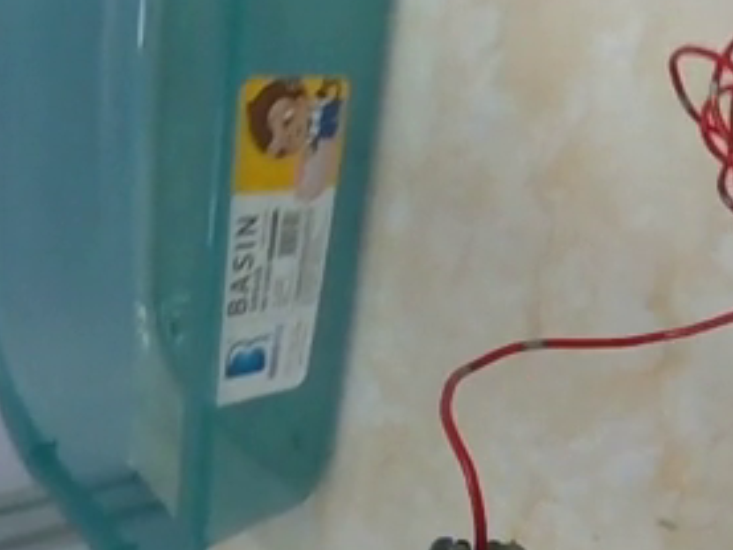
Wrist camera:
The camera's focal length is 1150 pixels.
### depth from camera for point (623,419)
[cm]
around 35.8 cm

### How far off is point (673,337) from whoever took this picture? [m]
around 0.337 m

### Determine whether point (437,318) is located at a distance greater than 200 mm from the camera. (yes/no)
yes

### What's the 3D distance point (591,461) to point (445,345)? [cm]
around 8.2 cm

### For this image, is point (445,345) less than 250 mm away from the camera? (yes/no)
no

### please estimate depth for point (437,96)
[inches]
around 16.5 in

